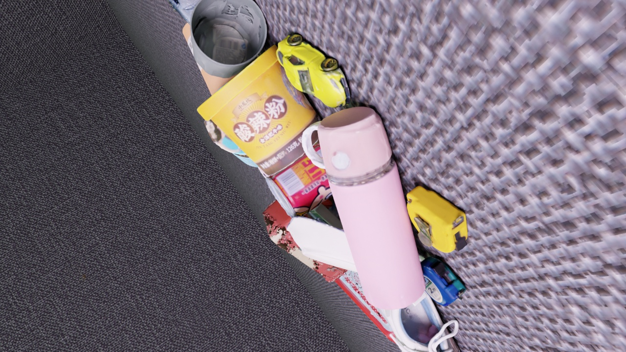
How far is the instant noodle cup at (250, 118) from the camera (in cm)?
53.3
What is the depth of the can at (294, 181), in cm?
56.3
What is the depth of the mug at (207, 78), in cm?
67.4
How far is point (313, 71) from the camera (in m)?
0.424
